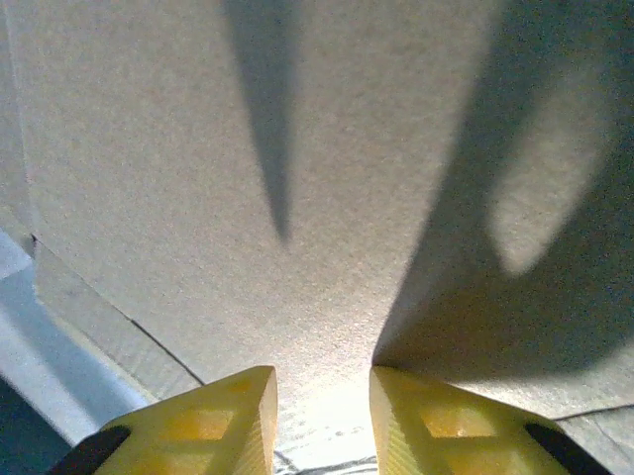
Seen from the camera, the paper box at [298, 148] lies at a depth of 7 cm.
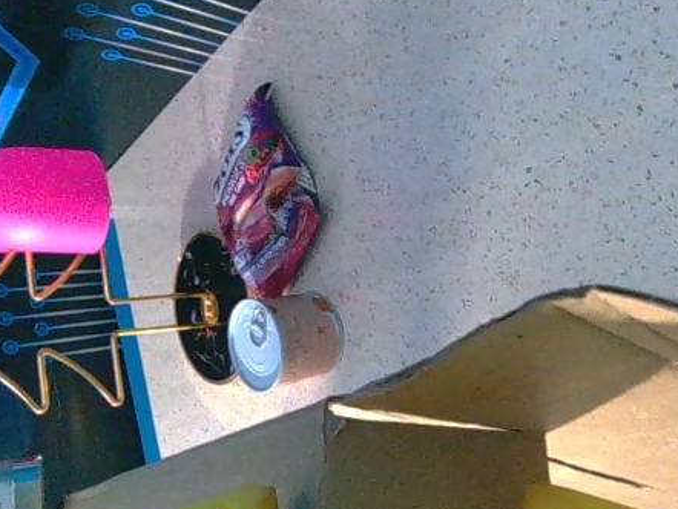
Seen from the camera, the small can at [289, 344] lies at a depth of 46 cm.
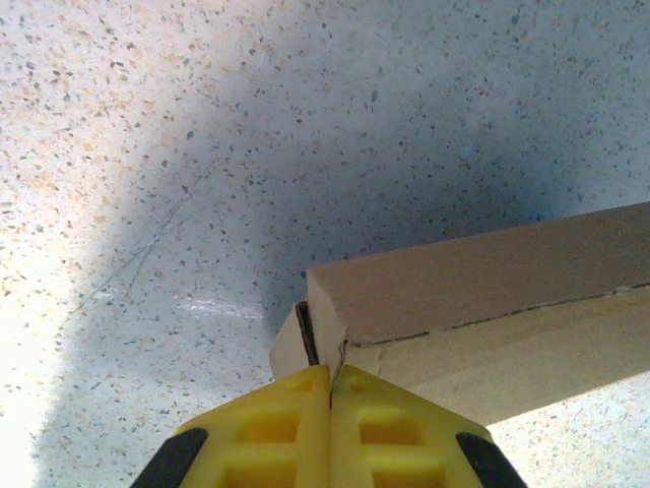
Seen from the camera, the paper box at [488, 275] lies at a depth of 10 cm.
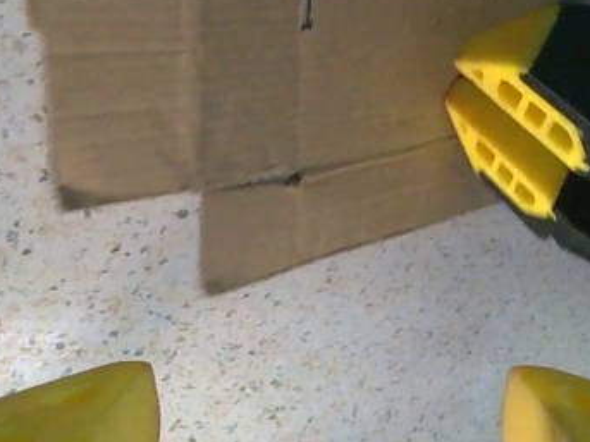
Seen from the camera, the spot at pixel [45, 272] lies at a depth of 19 cm.
